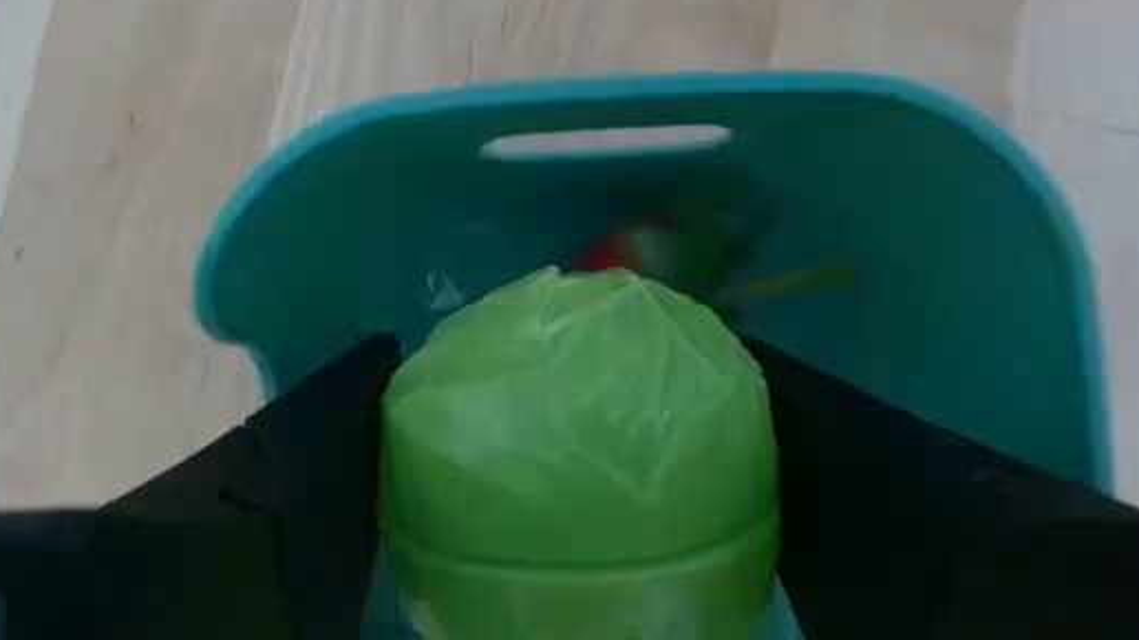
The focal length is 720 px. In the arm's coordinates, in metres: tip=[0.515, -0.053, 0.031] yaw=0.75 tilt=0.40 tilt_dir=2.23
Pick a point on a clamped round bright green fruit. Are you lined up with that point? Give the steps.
Clamped round bright green fruit: at (577, 424)
Going straight down, the gripper lands at: (573, 374)
Error right in the picture ≈ -0.004 m
Error up in the picture ≈ -0.001 m
Picture right, in the arm's axes = (cos(yaw), sin(yaw)) = (cos(0.75), sin(0.75)) = (0.732, 0.682)
Picture up, in the arm's axes = (-sin(yaw), cos(yaw)) = (-0.682, 0.732)
Move = error right * picture right + error up * picture up = -0.004 * (0.732, 0.682) + (-0.001) * (-0.682, 0.732) = (-0.002, -0.003) m
New position = tip + move = (0.515, -0.053) + (-0.002, -0.003) = (0.513, -0.056) m
Distance to move = sqrt((-0.002)^2 + (-0.003)^2) = 0.004 m
Lined up (within 0.02 m)? 0.004 < 0.02, so yes
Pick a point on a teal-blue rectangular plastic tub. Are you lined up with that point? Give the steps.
Teal-blue rectangular plastic tub: at (347, 197)
Going straight down, the gripper lands at: (573, 374)
Error right in the picture ≈ -0.032 m
Error up in the picture ≈ 0.026 m
Picture right, in the arm's axes = (cos(yaw), sin(yaw)) = (cos(0.75), sin(0.75)) = (0.732, 0.682)
Picture up, in the arm's axes = (-sin(yaw), cos(yaw)) = (-0.682, 0.732)
Move = error right * picture right + error up * picture up = -0.032 * (0.732, 0.682) + 0.026 * (-0.682, 0.732) = (-0.041, -0.003) m
New position = tip + move = (0.515, -0.053) + (-0.041, -0.003) = (0.474, -0.056) m
Distance to move = sqrt((-0.041)^2 + (-0.003)^2) = 0.041 m
Lined up (within 0.02 m)? 0.041 >= 0.02, so no
